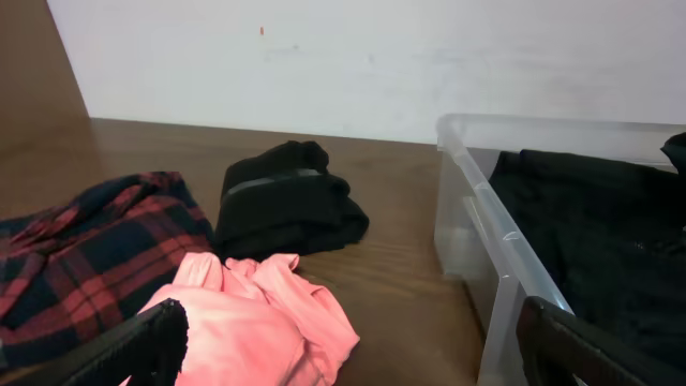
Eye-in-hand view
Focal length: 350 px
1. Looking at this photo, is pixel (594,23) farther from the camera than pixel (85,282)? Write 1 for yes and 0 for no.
1
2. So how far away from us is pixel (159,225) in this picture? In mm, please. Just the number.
327
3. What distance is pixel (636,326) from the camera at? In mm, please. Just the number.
221
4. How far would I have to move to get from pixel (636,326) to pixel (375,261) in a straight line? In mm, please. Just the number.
206
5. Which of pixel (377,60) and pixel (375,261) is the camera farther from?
pixel (377,60)
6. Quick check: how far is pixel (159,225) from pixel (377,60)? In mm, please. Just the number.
392
